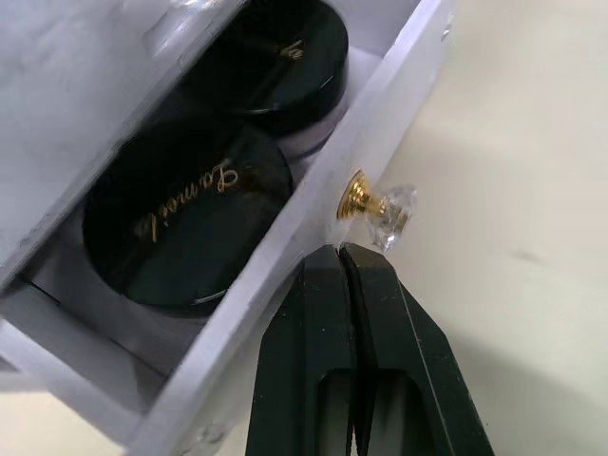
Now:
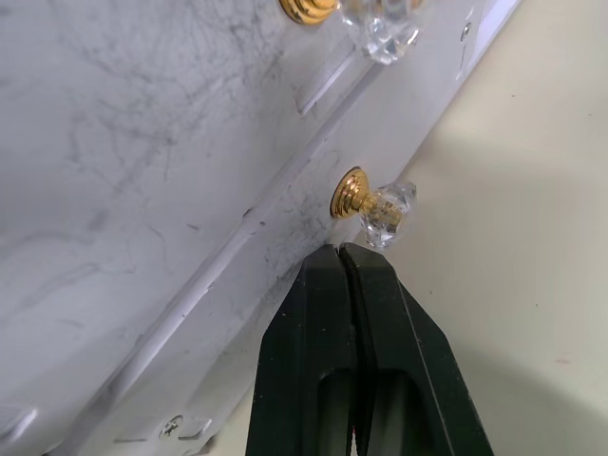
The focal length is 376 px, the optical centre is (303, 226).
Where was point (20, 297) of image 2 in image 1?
out of view
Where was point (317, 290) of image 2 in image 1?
on the gripper
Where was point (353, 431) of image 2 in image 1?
on the gripper
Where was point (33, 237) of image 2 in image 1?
out of view
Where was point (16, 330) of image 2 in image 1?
out of view
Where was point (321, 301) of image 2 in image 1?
on the gripper
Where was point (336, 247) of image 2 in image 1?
on the gripper
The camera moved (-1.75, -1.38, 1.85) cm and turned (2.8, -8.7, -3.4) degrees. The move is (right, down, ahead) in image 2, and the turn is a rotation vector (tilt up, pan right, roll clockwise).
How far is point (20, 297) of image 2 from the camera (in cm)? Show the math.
In image 1: out of view, so can't triangulate
Depth ≈ 4.1 cm
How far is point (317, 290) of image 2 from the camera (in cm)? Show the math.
In image 1: it moves with the camera, so can't triangulate
Depth ≈ 7.5 cm
